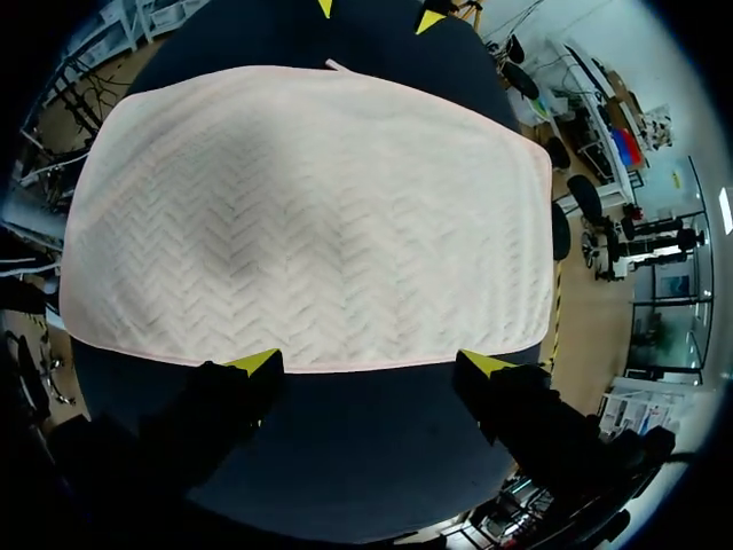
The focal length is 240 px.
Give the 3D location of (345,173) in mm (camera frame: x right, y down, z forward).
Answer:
(-27, -97, 223)

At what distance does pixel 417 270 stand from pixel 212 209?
20.8cm

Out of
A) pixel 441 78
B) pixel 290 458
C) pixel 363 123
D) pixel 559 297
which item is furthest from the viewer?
pixel 559 297

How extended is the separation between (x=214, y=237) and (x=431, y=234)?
0.212 meters

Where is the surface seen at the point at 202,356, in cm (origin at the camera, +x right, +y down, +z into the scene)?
(-15.5, 7.7, 17.0)

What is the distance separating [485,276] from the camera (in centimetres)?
25.8

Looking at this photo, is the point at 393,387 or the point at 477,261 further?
the point at 477,261

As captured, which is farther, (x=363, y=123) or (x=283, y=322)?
(x=363, y=123)

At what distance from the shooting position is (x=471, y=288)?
251 millimetres

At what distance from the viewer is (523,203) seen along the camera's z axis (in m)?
0.290

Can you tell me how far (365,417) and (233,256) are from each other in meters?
0.199

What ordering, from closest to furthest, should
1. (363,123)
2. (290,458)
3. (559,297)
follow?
(290,458), (363,123), (559,297)

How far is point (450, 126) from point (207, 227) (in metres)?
0.305

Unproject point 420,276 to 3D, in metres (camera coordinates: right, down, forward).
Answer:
(0.048, 0.004, 0.234)

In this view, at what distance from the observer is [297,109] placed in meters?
0.211

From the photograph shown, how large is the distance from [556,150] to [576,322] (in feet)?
4.511

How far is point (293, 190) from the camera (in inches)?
8.19

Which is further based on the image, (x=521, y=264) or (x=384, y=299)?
(x=521, y=264)

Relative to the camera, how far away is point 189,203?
17.7 cm

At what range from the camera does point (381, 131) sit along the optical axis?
23.6 cm

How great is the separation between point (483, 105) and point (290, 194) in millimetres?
343

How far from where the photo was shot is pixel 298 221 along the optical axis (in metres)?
0.207

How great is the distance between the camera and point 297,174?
210mm
